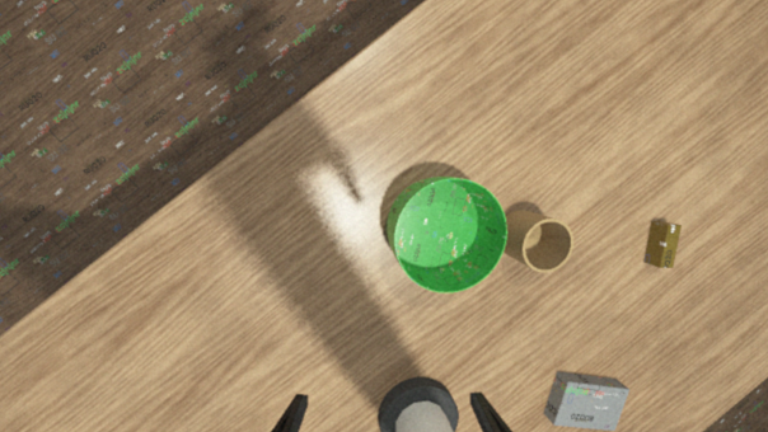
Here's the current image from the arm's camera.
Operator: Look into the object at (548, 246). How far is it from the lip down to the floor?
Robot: 48 mm
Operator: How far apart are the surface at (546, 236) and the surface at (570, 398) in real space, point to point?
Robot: 199 mm
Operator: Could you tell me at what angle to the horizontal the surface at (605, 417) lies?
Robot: 0 deg
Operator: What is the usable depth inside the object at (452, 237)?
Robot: 52 mm
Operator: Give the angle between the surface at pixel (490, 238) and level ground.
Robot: 87 deg
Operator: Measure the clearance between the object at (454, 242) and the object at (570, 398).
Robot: 197 mm
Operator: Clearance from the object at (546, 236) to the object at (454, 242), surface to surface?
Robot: 22 mm
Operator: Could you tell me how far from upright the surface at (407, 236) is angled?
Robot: 90 deg
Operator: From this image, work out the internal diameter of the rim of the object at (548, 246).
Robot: 49 mm
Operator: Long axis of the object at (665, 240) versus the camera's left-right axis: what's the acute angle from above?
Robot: 87 deg
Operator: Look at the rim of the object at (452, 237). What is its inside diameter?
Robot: 103 mm
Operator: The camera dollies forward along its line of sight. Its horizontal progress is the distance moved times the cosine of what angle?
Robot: 75 deg
